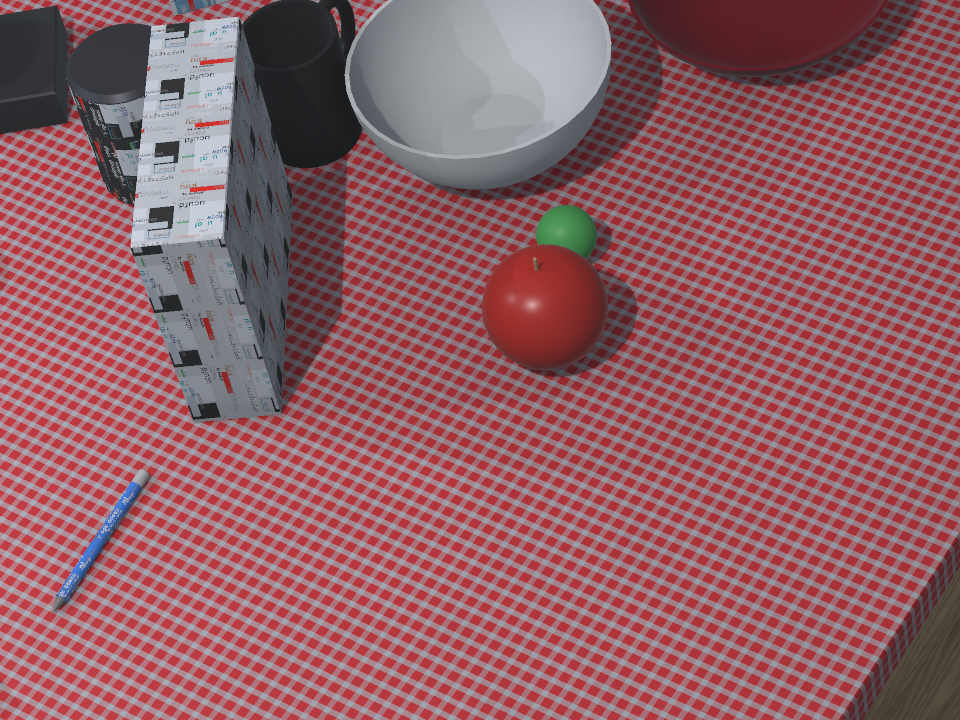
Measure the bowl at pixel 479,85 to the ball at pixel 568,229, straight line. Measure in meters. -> 0.18 metres
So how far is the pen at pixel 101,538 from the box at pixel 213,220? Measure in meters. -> 0.22 metres
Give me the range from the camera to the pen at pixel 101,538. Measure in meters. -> 1.97 metres
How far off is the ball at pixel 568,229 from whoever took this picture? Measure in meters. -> 2.03 metres
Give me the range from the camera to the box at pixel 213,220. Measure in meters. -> 1.90 metres
